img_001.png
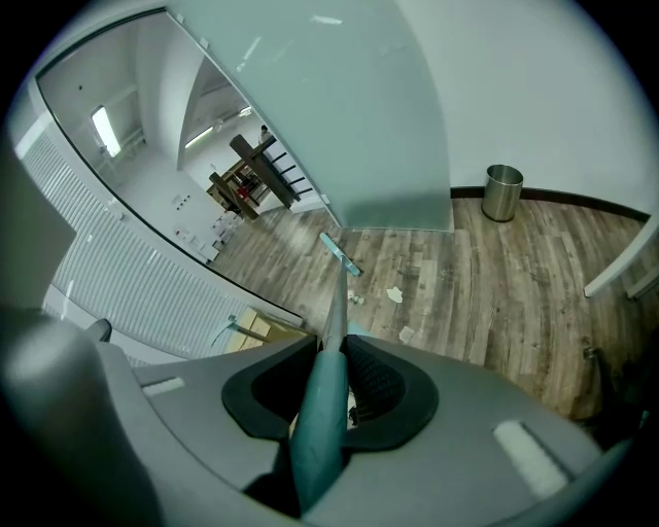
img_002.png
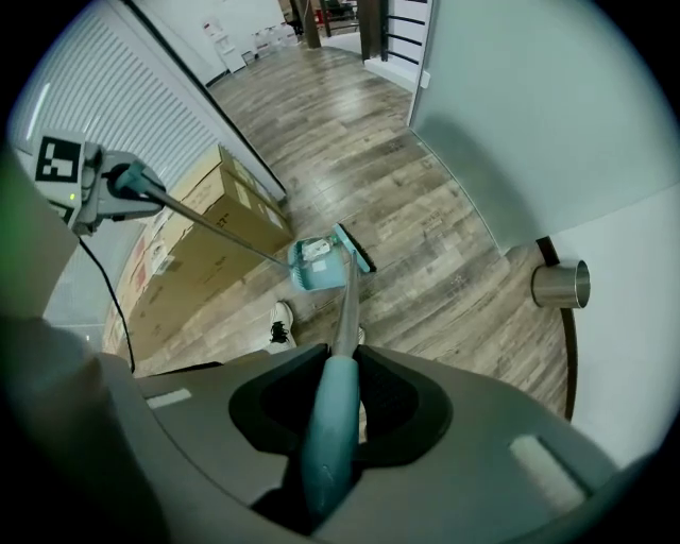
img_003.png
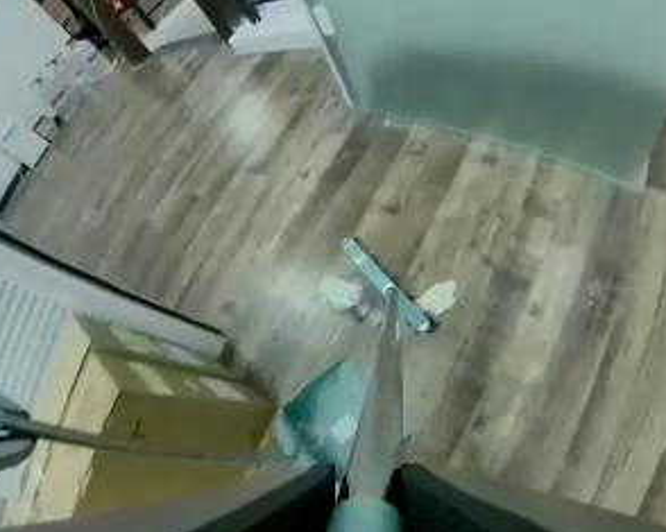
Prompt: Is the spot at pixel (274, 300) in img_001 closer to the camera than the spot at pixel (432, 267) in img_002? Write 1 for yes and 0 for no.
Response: 0

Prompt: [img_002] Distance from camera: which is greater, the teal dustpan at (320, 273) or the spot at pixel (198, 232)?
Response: the teal dustpan at (320, 273)

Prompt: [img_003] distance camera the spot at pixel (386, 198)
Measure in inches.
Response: roughly 37.6 in

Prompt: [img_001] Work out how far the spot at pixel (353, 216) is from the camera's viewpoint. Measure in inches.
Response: roughly 48.2 in

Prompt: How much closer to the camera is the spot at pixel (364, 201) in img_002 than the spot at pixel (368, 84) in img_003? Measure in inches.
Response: 10.2 in

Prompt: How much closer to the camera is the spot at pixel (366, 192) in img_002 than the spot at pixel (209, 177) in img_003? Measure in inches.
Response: 23.2 in

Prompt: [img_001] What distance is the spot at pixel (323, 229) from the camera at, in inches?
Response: roughly 62.4 in

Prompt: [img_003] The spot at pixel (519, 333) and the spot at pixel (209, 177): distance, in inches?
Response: roughly 48.7 in

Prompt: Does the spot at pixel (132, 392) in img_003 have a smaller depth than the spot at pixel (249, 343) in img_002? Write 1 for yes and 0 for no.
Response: 1

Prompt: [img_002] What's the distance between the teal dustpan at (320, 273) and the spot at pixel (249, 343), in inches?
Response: roughly 22.0 in

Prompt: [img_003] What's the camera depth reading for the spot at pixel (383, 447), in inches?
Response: roughly 4.3 in

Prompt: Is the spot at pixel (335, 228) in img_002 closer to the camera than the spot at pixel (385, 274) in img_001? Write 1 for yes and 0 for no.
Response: 1

